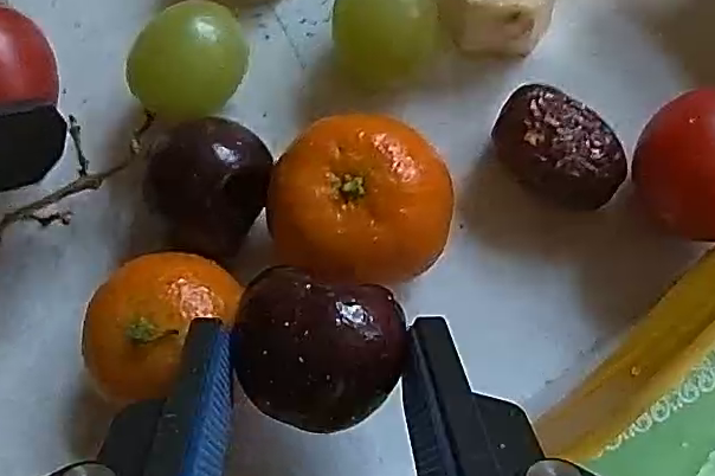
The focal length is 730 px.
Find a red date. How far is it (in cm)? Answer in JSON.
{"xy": [560, 147], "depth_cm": 13.9}
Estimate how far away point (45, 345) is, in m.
0.162
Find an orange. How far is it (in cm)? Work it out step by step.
Position in the image: (148, 325)
Edges: (90, 382), (206, 258)
Apparent span = sqrt((206 - 90)**2 + (382 - 258)**2) = 170 px
Physical span ~ 3.3 cm
Distance = focal length * physical span / apparent span = 730 * 3.3 / 170 = 14.2 cm
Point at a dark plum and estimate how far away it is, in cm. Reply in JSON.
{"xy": [320, 348], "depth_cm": 11.2}
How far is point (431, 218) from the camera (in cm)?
13.2
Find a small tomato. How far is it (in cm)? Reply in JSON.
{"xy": [702, 161], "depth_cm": 12.4}
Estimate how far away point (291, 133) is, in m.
0.168
